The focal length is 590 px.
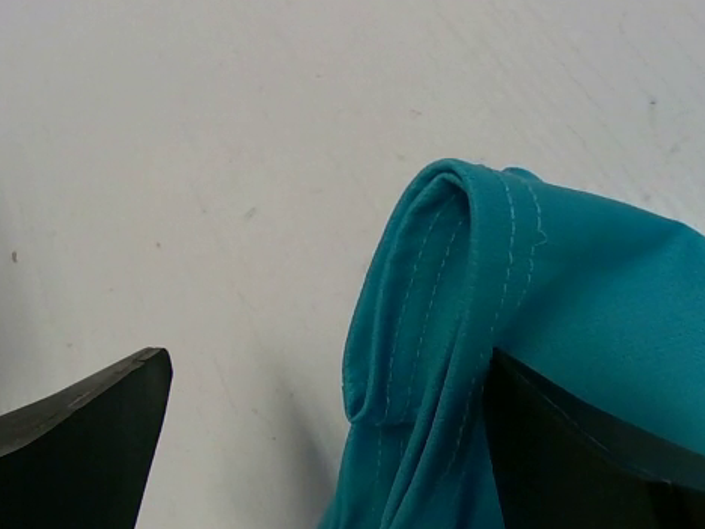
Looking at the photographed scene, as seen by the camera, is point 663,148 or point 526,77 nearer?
point 663,148

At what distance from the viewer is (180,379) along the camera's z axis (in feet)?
0.848

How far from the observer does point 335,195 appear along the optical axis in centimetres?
25.0

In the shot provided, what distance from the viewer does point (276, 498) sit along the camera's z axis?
8.91 inches

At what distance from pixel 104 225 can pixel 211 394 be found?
0.112 metres

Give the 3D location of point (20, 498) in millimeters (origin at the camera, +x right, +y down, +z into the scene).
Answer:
(-47, 33, 81)

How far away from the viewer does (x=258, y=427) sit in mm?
237

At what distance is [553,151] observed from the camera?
218 millimetres

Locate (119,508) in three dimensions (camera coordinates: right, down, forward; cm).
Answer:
(-4.7, 4.9, 11.5)

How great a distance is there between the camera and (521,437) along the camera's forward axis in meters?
0.116

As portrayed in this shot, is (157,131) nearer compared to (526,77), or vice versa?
(526,77)

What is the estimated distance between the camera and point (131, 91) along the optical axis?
31.7 centimetres

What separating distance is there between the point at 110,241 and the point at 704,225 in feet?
0.845

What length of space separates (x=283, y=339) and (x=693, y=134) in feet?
0.547

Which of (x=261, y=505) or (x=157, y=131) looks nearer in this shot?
(x=261, y=505)

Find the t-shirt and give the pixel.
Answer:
(469, 276)

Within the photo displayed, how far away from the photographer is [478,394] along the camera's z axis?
144mm

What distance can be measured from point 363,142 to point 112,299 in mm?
144
